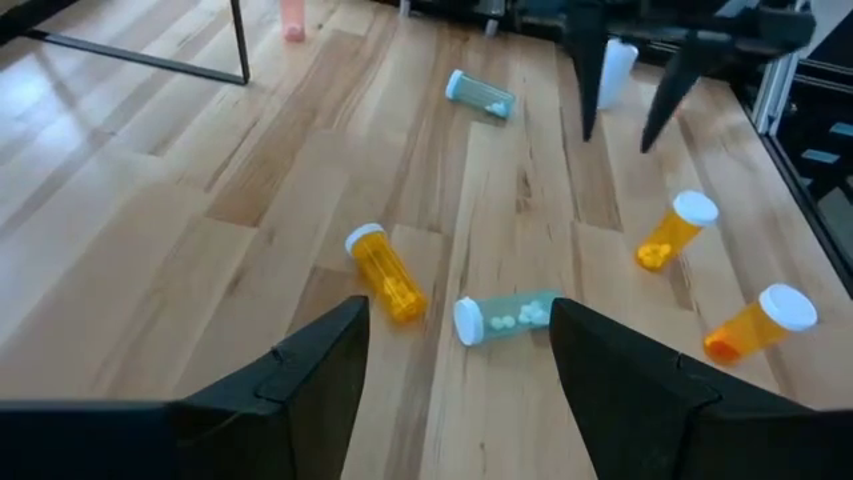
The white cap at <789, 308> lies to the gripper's right.
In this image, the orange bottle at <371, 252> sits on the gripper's left.
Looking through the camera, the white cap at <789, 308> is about 23.8cm away.
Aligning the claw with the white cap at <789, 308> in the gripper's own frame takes 19.0cm to the right and 6.0cm down.
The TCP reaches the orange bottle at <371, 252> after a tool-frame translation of 4.7cm to the left, 4.3cm down and 15.7cm forward.
